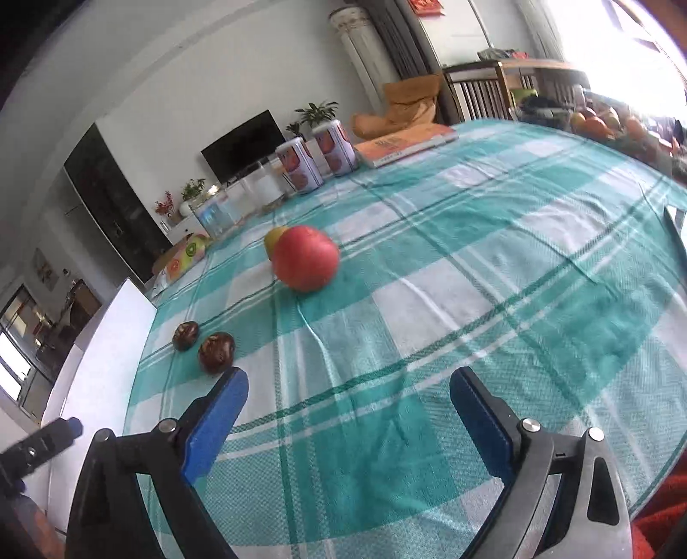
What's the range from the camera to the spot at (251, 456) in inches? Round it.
6
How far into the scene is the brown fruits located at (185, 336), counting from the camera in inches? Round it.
12
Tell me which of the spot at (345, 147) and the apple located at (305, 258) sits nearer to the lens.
apple located at (305, 258)
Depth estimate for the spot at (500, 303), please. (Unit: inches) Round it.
7
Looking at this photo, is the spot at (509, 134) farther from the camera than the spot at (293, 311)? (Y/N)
Y.
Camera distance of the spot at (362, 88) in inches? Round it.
88
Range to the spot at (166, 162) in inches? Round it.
88
